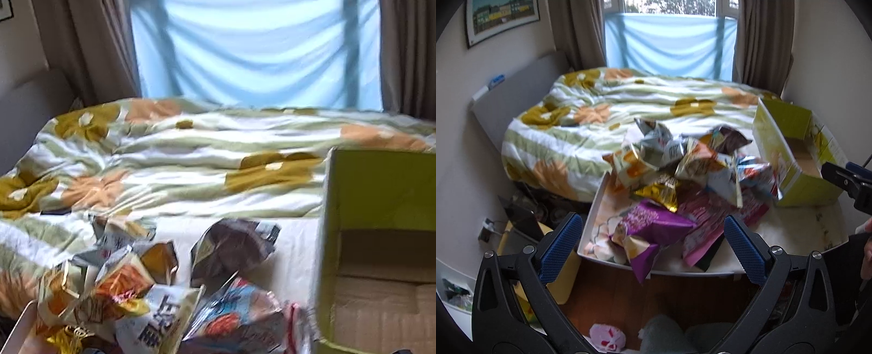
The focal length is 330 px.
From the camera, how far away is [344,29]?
1.38 meters

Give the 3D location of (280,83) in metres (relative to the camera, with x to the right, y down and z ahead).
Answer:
(0.309, -0.495, 1.617)

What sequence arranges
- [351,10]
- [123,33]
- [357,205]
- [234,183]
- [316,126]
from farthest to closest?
1. [123,33]
2. [351,10]
3. [316,126]
4. [234,183]
5. [357,205]

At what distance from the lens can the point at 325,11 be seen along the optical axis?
136.4cm

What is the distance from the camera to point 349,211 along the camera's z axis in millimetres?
442

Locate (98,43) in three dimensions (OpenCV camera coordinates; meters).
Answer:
(-0.602, -0.710, 1.486)

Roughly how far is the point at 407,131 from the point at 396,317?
1.01 meters

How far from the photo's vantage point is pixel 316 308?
235 millimetres

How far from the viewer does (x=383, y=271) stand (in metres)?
0.37

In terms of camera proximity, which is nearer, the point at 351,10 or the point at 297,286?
the point at 297,286

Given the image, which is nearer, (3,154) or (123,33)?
(3,154)

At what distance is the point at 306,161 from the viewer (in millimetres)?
987

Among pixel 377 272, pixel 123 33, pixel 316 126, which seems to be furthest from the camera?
pixel 123 33

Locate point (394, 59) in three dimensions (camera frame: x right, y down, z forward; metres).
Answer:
(0.726, -0.559, 1.206)

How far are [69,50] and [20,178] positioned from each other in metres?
0.80

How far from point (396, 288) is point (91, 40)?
5.476 feet

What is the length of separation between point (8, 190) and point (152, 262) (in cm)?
97.0

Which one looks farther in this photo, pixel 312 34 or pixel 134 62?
pixel 134 62

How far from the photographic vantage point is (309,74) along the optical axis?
1553mm

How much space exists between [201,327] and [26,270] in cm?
78.5

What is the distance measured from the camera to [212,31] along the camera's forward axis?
1555mm

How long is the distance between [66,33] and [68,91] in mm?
337

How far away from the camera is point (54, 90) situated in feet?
5.13
